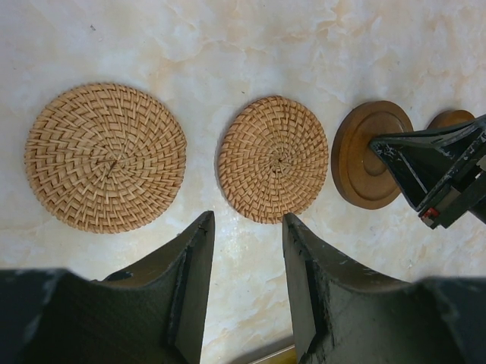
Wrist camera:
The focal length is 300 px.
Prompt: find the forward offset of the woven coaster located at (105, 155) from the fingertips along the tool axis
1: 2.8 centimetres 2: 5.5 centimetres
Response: 2

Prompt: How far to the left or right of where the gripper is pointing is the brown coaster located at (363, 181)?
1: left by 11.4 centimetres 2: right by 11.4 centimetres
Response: 2

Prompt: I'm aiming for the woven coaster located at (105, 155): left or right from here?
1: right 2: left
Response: 2

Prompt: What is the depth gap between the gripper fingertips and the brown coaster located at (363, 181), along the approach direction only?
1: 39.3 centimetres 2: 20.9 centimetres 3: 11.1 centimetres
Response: 3

